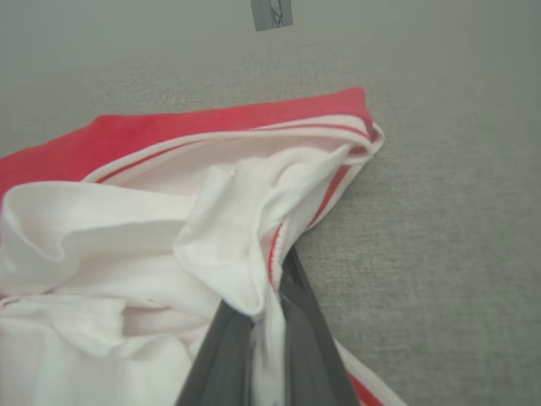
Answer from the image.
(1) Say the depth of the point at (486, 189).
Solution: 10.7 cm
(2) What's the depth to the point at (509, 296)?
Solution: 8.2 cm
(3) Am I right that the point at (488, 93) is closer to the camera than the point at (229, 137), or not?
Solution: no
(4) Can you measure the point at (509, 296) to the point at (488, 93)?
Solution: 11.1 cm
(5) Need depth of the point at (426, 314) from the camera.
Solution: 8.2 cm
